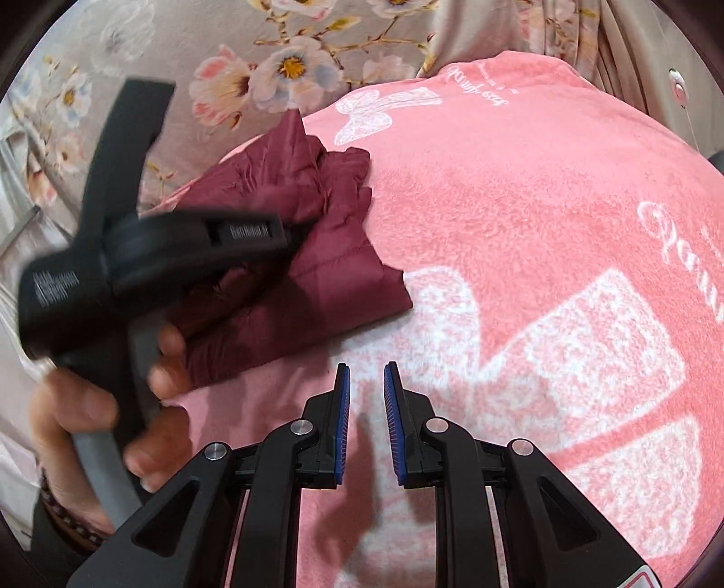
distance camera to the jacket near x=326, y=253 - 17 centimetres
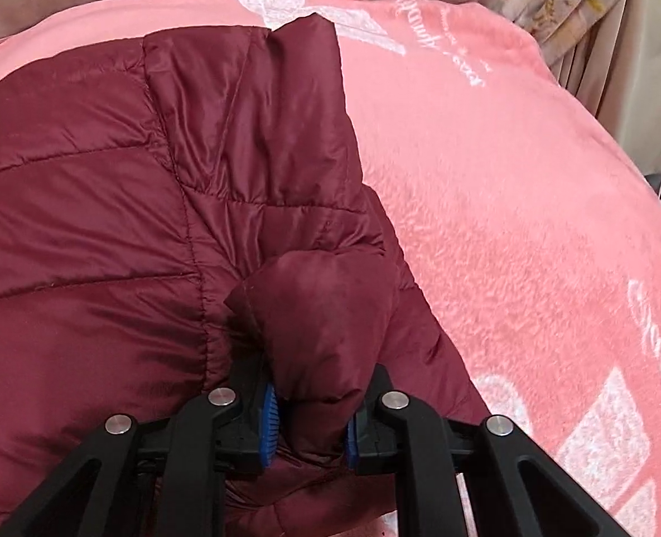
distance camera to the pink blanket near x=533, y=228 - 24 centimetres
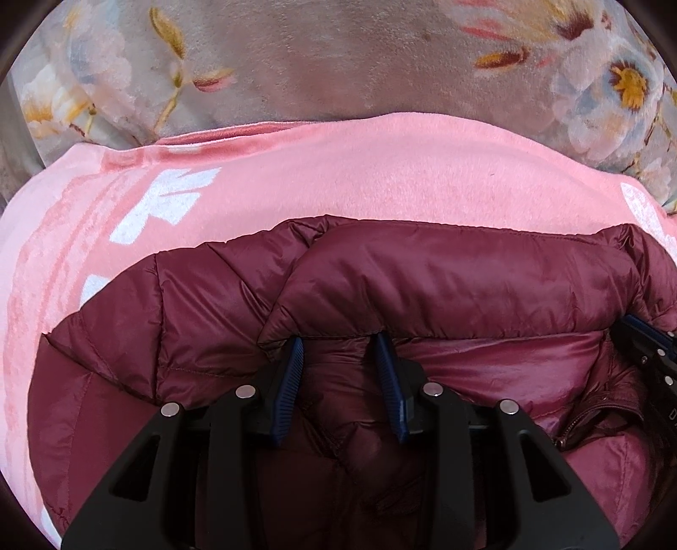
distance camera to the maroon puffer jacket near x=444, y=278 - 9 centimetres
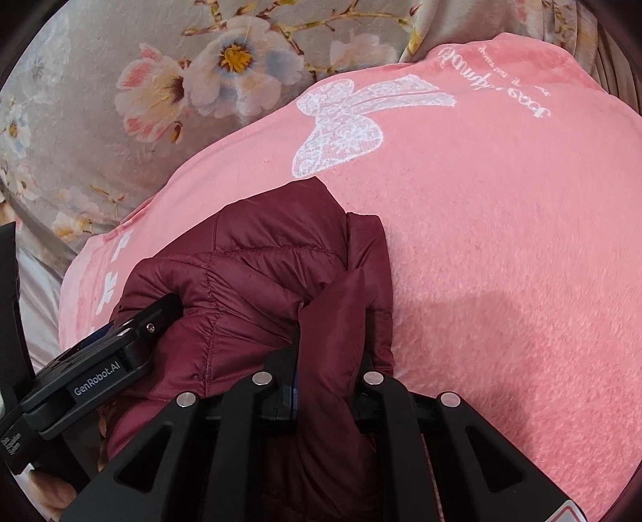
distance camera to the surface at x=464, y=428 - 5 centimetres
